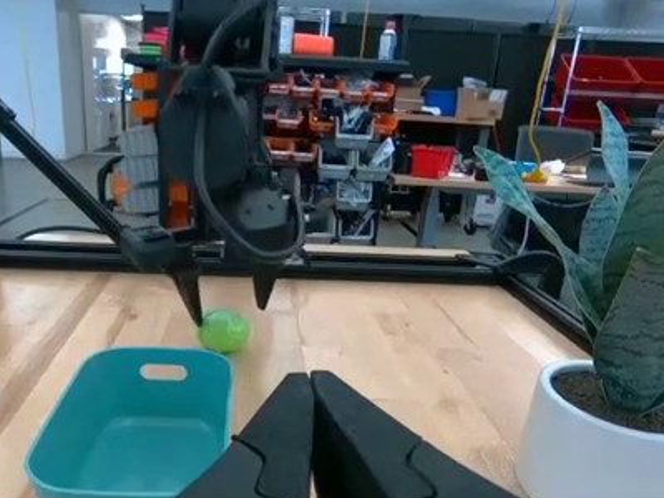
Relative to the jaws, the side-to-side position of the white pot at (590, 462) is 0.183 metres to the right.
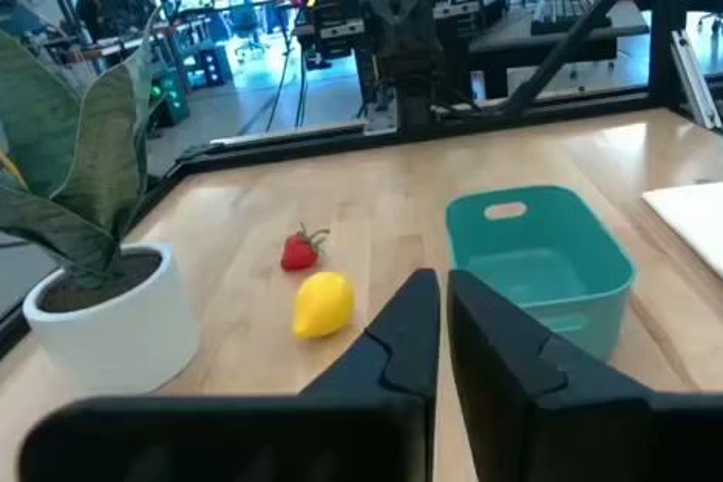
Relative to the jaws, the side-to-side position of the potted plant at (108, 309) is 0.191 metres to the left.
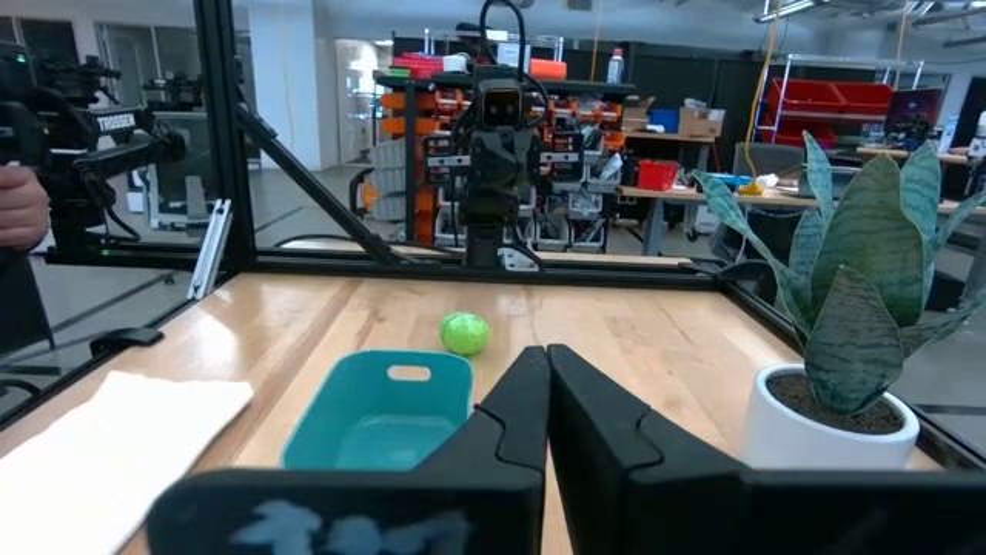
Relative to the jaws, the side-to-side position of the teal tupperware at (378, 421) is 0.105 metres to the left.
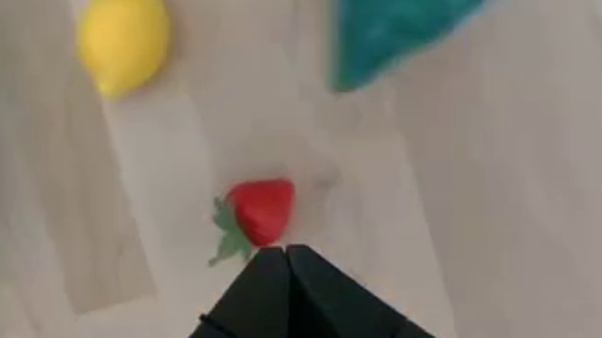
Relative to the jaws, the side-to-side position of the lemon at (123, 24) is 0.058 metres to the left.
